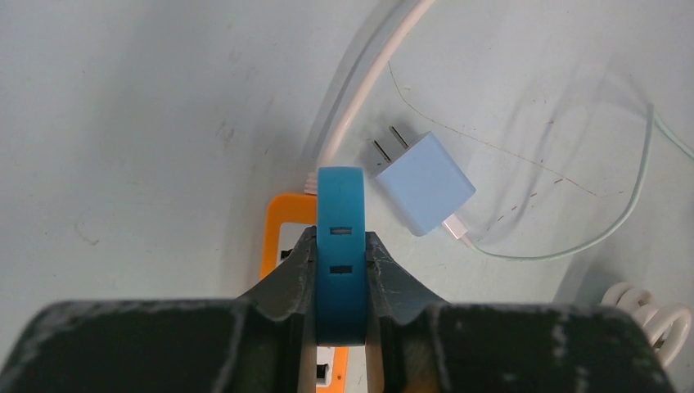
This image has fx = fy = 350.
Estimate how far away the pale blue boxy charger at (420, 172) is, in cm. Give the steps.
Real span: about 3.9 cm
Opposite edges: (389, 196), (446, 152)
Apparent span = sqrt((446 - 389)^2 + (196 - 152)^2) = 72 px
Distance from the camera = focal length * real span / apparent span = 350 * 3.9 / 72 = 19.0 cm
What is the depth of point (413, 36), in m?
0.210
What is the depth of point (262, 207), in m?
0.203
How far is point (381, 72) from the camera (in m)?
0.209
